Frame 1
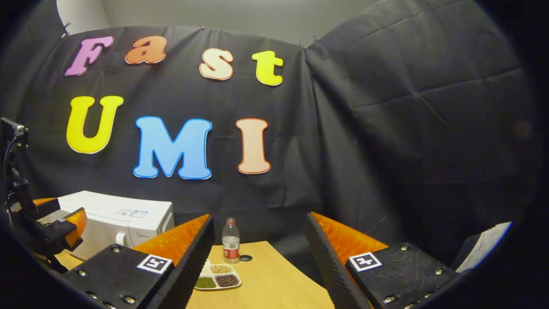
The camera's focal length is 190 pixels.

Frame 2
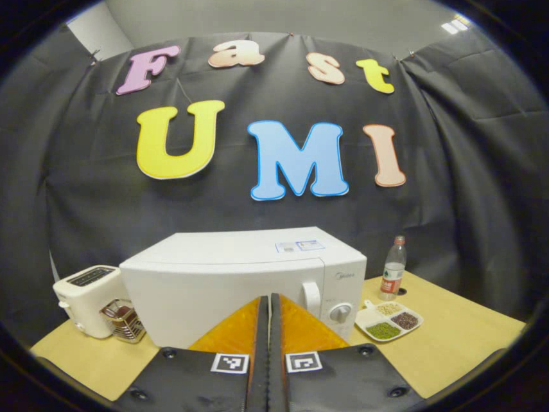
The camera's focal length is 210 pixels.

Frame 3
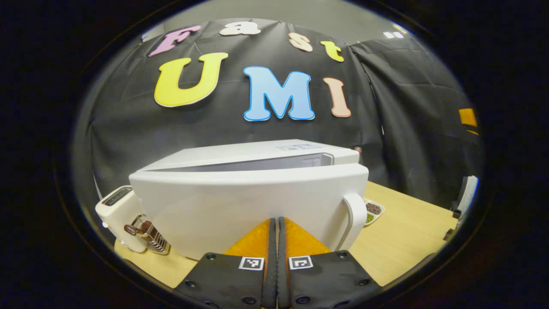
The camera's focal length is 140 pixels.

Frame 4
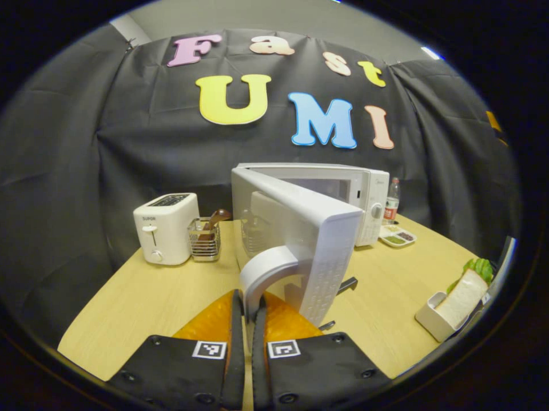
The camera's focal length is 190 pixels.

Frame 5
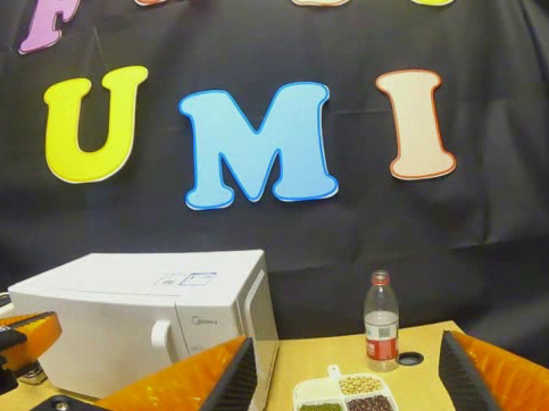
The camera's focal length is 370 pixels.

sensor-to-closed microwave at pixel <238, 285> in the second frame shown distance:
28.3 cm.
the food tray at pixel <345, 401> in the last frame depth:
48.4 cm.
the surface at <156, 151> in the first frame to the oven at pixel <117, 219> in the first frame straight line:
40.8 cm.
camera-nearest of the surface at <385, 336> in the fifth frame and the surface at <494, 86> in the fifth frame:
The surface at <385, 336> in the fifth frame.
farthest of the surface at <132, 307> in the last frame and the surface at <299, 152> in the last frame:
The surface at <299, 152> in the last frame.
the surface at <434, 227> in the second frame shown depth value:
76.3 cm.
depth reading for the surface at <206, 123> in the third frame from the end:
48.7 cm.
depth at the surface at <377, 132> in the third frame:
83.1 cm.
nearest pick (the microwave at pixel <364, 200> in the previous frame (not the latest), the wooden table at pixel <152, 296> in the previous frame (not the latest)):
The wooden table.
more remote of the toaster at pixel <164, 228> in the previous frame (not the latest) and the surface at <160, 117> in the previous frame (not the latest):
The surface at <160, 117> in the previous frame (not the latest).
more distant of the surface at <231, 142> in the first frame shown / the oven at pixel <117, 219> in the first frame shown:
The surface at <231, 142> in the first frame shown.
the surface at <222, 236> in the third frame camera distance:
13.3 cm.
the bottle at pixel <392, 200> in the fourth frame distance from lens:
68.6 cm.
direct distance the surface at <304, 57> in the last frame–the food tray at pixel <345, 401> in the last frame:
81.0 cm.
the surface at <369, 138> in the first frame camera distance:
70.9 cm.
